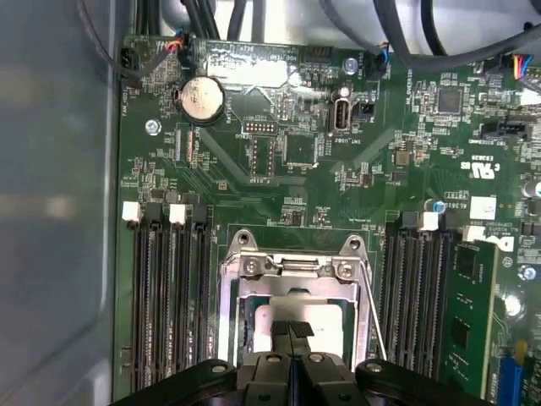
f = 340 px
Along the camera's viewing axis, the thin socket lever at column 376, row 323 is 17 centimeters out.
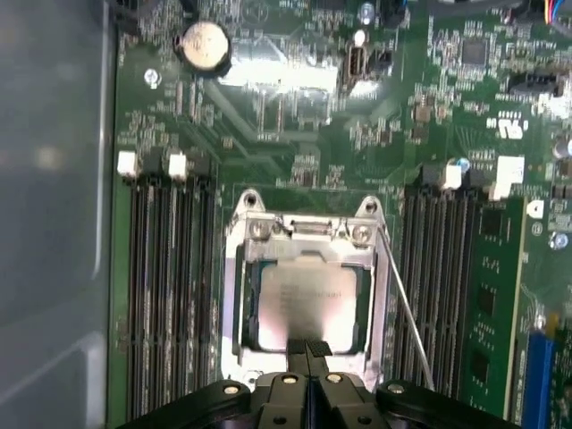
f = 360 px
Along the camera's viewing axis, the square silvery cpu at column 307, row 300 is 16 centimeters out.
